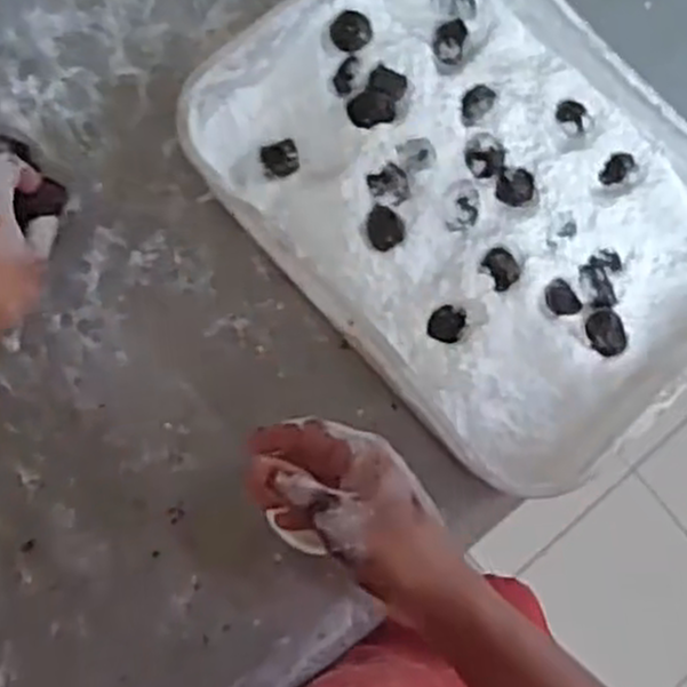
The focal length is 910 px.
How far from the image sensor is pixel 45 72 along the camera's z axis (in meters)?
0.714

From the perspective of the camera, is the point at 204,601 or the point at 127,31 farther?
the point at 127,31

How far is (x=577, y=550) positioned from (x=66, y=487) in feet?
3.328

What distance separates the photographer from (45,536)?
0.657 meters

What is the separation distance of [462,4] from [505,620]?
492mm

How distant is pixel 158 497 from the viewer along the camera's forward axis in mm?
665

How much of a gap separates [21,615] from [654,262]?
20.76 inches

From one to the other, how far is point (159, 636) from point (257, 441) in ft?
0.709

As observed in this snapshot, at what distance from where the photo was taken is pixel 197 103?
2.120 ft

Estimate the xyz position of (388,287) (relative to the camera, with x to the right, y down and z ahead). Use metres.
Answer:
(0.033, -0.041, 0.675)

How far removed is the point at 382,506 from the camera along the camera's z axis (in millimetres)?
463

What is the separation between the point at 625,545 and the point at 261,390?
1002mm

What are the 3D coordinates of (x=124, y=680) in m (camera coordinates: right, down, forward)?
(-0.154, 0.237, 0.642)

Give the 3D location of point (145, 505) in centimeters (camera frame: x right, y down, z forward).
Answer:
(-14.3, 11.8, 66.4)

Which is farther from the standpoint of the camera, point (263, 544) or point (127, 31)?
point (127, 31)

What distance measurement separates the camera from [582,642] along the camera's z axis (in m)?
1.437

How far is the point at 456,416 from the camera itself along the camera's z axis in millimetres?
662

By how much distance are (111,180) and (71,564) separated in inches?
11.33

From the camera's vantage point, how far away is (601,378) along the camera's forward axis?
2.190 feet

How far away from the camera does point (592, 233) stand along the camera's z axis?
2.252 feet
